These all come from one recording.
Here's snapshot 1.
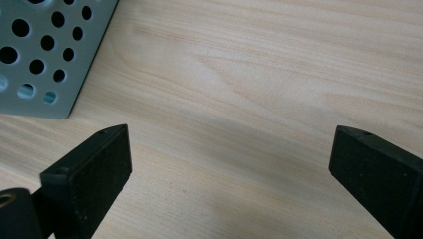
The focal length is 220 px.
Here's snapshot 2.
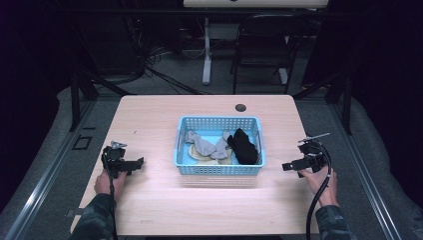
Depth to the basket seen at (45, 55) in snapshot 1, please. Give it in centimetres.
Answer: Approx. 12.4 cm.
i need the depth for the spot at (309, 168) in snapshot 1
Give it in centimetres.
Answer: Approx. 12.8 cm.
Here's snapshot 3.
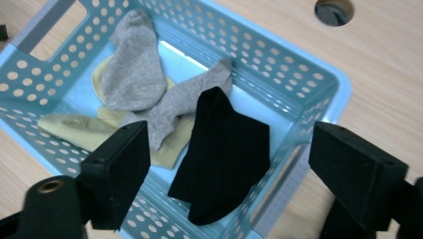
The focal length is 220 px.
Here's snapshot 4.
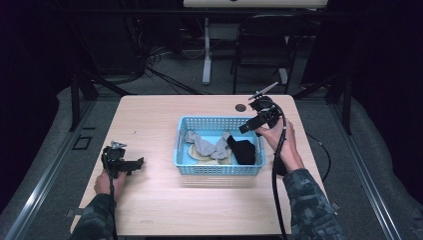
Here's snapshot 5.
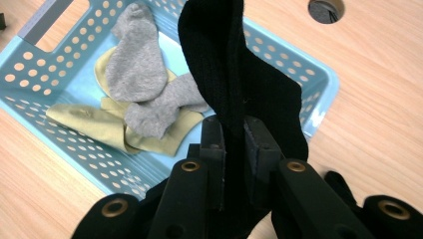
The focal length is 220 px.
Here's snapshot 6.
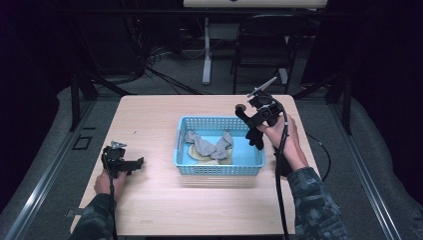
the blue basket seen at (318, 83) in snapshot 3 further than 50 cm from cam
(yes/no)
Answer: No.
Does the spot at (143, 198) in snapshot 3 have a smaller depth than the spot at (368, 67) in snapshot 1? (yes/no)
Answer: No.
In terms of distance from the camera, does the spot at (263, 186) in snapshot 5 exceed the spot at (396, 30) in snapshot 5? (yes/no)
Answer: No.
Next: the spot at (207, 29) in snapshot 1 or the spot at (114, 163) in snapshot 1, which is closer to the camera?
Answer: The spot at (114, 163) in snapshot 1.
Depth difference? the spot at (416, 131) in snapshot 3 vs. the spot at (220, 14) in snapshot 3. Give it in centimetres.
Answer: Approx. 3.4 cm.
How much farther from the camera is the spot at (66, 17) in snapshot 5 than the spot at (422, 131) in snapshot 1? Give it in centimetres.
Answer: 19.6 cm.
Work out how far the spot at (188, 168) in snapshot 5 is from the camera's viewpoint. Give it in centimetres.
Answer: Approx. 7.2 cm.
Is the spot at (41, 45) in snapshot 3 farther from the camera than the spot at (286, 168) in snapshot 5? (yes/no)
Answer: Yes.
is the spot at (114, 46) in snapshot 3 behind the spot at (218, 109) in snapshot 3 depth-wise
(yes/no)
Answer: Yes.
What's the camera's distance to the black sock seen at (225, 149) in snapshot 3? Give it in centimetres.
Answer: Approx. 22.7 cm.
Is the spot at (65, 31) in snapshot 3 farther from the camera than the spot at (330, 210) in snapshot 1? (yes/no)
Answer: Yes.
